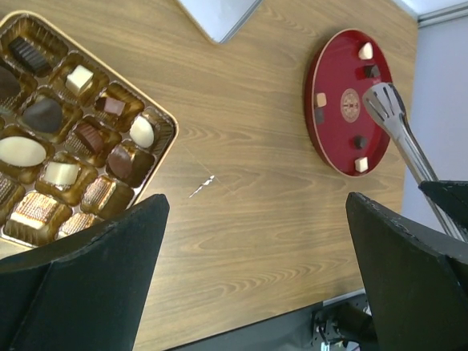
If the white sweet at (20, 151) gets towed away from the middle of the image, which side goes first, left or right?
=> left
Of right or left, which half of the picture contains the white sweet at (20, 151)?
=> left
